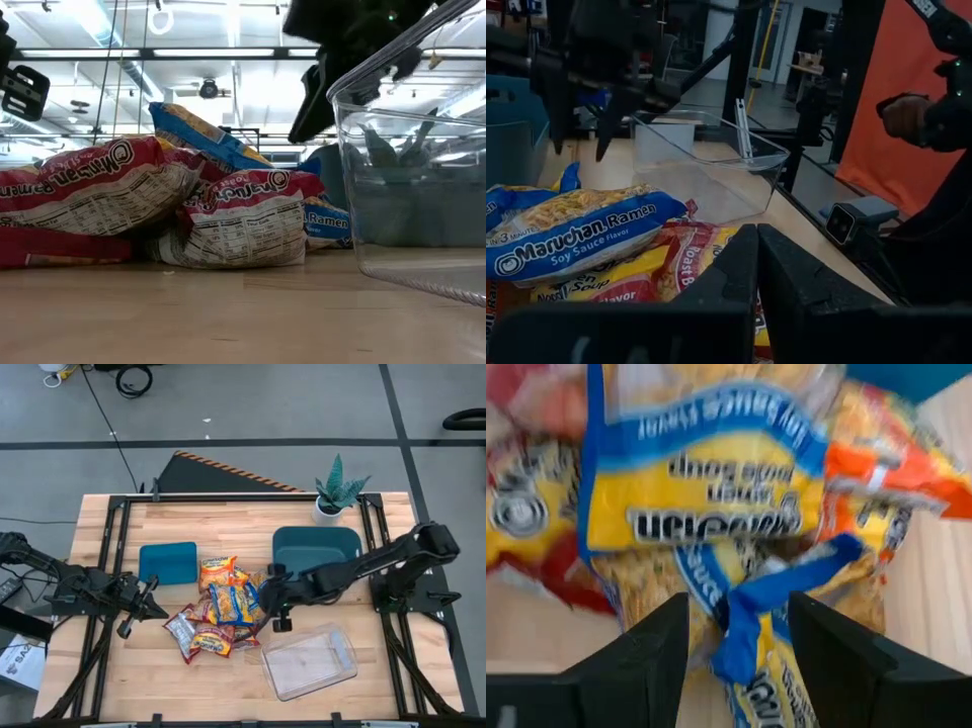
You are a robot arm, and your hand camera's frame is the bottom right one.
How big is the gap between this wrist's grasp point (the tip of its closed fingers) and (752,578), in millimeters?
47

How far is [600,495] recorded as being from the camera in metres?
0.128

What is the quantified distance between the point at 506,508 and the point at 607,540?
0.167 ft

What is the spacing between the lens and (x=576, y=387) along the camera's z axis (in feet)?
0.495

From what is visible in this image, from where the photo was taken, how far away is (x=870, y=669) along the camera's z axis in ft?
0.203

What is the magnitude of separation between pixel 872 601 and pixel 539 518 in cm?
18.0

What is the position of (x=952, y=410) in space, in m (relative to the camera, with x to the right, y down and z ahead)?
(0.215, -0.131, 0.325)

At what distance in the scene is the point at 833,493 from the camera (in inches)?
7.93

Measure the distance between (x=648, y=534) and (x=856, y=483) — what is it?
0.127 meters

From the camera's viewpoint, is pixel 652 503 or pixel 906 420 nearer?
pixel 652 503

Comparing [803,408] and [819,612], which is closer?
[819,612]

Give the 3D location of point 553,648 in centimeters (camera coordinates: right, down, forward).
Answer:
(-10.1, 5.9, 18.2)

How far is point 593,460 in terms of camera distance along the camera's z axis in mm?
128

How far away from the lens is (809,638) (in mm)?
88

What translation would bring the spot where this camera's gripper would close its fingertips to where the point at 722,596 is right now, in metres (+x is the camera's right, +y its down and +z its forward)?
(-0.008, 0.004, 0.042)

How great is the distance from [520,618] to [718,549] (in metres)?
0.125

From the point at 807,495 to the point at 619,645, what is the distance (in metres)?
0.119

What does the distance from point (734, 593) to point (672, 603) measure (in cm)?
5.7

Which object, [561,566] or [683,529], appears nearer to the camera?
[683,529]

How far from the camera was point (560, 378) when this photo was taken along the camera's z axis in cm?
15.0

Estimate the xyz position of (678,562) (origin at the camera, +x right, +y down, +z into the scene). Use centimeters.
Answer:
(-2.3, 0.8, 14.7)

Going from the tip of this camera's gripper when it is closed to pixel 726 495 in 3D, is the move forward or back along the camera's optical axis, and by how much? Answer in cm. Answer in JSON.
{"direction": "forward", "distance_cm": 2.7}

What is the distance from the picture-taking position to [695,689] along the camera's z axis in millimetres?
198

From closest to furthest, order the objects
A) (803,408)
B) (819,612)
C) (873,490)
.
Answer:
(819,612) < (803,408) < (873,490)

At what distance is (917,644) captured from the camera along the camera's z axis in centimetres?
25.0

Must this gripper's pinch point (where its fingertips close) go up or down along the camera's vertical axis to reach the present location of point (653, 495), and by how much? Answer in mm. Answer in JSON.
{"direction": "up", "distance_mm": 39}

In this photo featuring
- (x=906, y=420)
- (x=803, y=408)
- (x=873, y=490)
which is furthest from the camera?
(x=906, y=420)
